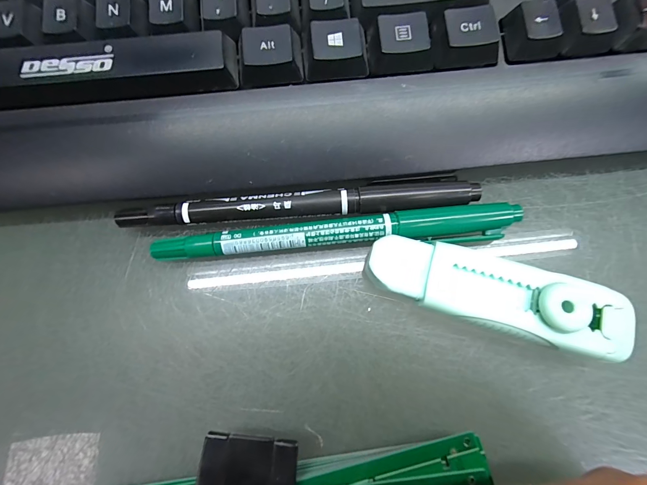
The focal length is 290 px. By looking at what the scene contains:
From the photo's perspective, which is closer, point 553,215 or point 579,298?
point 579,298

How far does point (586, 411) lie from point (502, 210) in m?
0.07

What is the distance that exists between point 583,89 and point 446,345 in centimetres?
10.9

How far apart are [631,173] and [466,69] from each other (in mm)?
86

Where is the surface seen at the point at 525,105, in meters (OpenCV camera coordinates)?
(0.076, -0.052, 0.110)

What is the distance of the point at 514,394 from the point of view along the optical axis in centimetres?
10.3

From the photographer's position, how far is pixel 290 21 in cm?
10.3

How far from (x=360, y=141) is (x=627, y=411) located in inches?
5.27

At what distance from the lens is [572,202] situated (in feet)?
0.39

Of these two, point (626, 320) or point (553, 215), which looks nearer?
point (626, 320)

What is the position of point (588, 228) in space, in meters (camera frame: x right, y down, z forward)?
(0.107, -0.006, 0.118)

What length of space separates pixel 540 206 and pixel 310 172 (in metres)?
0.10

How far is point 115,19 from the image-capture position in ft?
0.34

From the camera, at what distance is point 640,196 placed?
12.0cm

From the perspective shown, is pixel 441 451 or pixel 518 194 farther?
pixel 518 194

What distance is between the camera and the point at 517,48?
10.6cm

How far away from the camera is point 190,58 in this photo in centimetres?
10.2

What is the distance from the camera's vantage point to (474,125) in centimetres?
11.1

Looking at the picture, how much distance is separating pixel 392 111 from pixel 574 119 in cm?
7.0

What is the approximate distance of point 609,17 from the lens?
4.04 inches

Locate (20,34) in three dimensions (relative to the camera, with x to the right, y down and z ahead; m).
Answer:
(-0.106, -0.073, 0.103)
